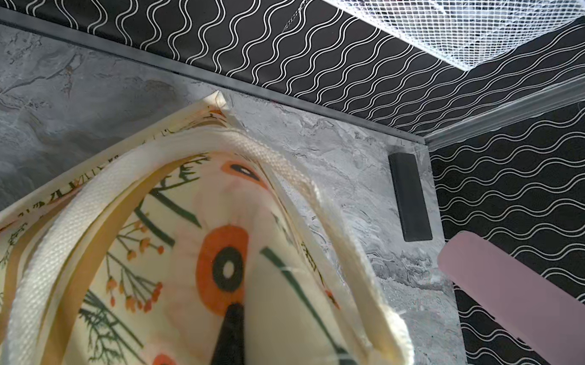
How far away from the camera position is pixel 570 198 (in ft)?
2.183

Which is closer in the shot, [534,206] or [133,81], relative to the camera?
[133,81]

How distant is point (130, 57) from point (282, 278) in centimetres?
49.2

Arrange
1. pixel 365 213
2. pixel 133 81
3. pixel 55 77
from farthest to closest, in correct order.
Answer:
1. pixel 365 213
2. pixel 133 81
3. pixel 55 77

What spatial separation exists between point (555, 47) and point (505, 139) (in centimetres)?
24.0

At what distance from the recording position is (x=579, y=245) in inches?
25.52

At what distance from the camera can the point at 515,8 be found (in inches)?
10.98

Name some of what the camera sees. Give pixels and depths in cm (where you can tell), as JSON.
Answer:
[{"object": "pink pencil case", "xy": [537, 309]}, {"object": "black block", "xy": [409, 196], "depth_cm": 73.6}]

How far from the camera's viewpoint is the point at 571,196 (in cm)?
66.4

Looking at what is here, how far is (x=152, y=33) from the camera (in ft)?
1.413

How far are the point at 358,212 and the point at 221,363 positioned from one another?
58.8 cm

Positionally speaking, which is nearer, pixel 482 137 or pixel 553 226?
pixel 553 226

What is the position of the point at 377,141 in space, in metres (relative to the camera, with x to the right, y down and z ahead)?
(0.201, -0.096, 0.737)

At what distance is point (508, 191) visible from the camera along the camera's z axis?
0.748 meters

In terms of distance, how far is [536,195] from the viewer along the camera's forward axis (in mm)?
707

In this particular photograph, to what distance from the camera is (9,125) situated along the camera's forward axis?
1.041 feet

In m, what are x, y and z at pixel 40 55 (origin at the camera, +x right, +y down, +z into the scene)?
(-0.355, -0.166, 0.349)

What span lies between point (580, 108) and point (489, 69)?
0.211 metres
